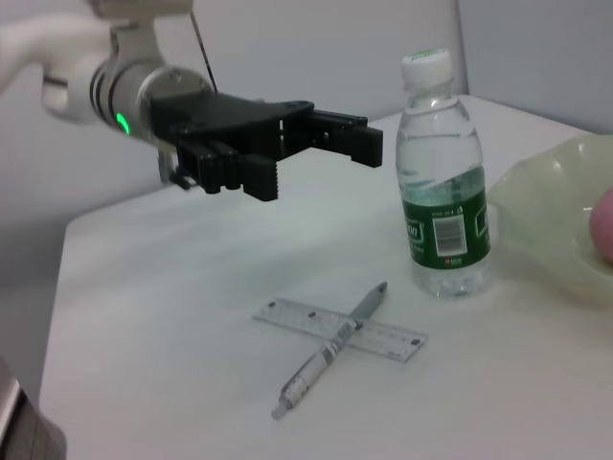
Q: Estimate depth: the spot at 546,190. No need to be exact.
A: 480 millimetres
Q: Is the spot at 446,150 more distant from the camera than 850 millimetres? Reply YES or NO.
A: NO
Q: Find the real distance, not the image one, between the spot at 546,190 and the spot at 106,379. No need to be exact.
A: 379 millimetres
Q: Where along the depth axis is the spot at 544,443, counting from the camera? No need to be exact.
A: 310 millimetres
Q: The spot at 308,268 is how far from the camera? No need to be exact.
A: 524 millimetres
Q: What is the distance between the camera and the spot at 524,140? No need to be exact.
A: 670 millimetres
